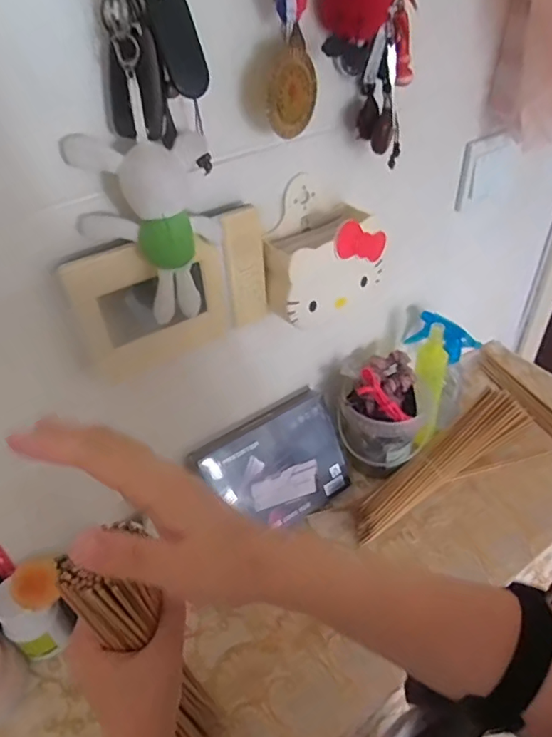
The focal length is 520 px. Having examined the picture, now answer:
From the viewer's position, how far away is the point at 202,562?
26.9 centimetres

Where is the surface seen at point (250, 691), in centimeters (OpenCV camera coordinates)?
(-2.8, 35.8, 56.5)

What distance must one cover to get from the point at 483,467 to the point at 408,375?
18.8cm

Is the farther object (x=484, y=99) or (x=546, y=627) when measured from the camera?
(x=484, y=99)

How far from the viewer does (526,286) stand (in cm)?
99.0

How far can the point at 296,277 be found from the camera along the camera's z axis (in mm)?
511

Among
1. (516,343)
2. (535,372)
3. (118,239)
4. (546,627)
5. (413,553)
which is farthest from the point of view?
(516,343)

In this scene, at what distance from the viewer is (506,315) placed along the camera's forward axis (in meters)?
0.991

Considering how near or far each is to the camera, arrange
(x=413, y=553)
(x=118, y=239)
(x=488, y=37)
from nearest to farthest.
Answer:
(x=118, y=239), (x=488, y=37), (x=413, y=553)

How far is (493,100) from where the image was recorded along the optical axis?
63.7 cm

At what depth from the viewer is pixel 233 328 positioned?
0.547m

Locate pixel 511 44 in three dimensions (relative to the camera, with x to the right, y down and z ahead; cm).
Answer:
(25.5, -34.9, 57.7)

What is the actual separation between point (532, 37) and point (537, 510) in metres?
0.575

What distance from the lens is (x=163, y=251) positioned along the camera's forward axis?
41.5 centimetres

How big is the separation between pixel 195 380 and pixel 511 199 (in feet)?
1.893

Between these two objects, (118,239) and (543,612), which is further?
(118,239)

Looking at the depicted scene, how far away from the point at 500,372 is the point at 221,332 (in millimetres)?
591

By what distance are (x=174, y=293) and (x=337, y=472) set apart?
0.384m

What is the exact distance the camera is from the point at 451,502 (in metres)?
0.727

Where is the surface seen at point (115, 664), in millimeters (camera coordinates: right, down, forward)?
(-105, 194, 336)

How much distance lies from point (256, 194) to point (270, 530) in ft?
1.326

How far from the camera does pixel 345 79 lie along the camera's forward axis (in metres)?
0.497

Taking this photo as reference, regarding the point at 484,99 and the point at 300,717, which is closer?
the point at 300,717
